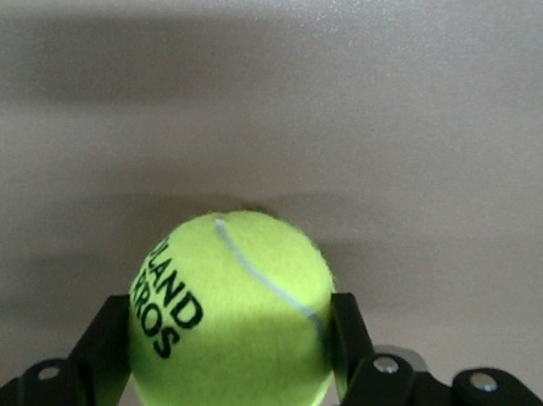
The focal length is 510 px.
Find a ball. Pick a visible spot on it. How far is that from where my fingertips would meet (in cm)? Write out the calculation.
Where the fingertips would meet: at (231, 320), depth ≈ 16.4 cm
Ball: at (229, 329), depth ≈ 13.1 cm
Forward = object depth − fingertip depth = 13.1 − 16.4 = -3.3 cm
Right of the fingertips ≈ 0.2 cm
Down from the fingertips ≈ -0.9 cm
Straight-line distance = √(forward² + right² + down²) = √((-3.3)² + 0.2² + (-0.9)²) = 3.4 cm
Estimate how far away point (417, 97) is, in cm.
17.9
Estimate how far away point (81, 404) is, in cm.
10.3
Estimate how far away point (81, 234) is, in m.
0.180
